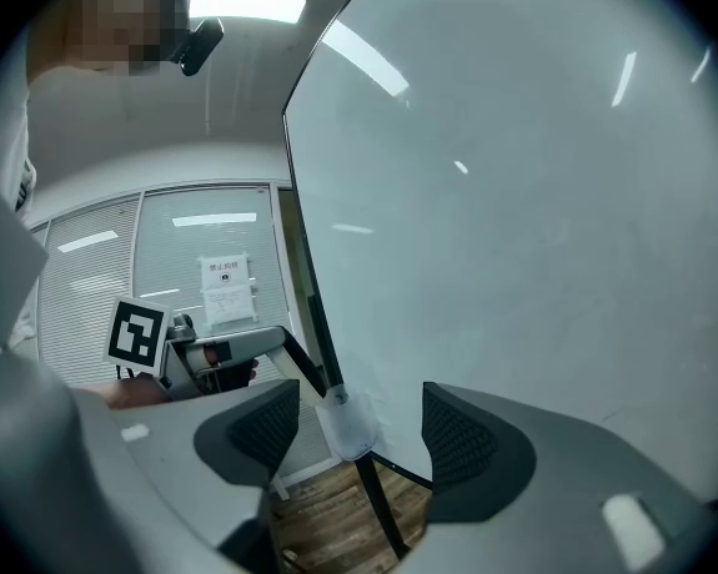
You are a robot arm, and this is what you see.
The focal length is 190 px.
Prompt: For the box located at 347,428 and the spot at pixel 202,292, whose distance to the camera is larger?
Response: spot at pixel 202,292

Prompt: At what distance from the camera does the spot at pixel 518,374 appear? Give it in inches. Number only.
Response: 4.2

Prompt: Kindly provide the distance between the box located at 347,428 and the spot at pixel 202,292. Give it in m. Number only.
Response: 1.298

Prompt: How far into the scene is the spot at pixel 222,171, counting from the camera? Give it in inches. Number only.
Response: 49.8

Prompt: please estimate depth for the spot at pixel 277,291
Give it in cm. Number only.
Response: 129.6

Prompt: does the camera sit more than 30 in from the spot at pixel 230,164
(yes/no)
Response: Yes

